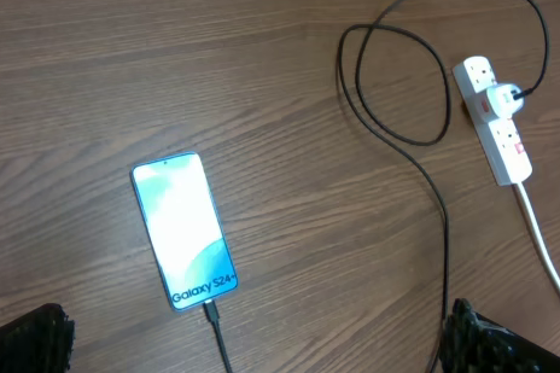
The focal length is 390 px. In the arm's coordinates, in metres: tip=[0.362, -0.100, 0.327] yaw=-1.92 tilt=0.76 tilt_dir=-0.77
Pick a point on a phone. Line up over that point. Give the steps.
Phone: at (178, 205)
Spot straight below the gripper: (141, 286)
Error right in the image ≈ 0.031 m
Error up in the image ≈ 0.085 m
Image right, in the arm's axes = (cos(yaw), sin(yaw)) = (cos(-1.92), sin(-1.92)) = (-0.342, -0.940)
Image up, in the arm's axes = (-sin(yaw), cos(yaw)) = (0.940, -0.342)
Move = error right × image right + error up × image up = 0.031 × (-0.342, -0.940) + 0.085 × (0.940, -0.342) = (0.069, -0.058) m
Target = tip + move = (0.362, -0.100) + (0.069, -0.058) = (0.431, -0.158) m
Distance to move = √(0.069² + (-0.058)²) = 0.090 m
Lined up before the move (within 0.02 m)? 0.090 ≥ 0.02, so no
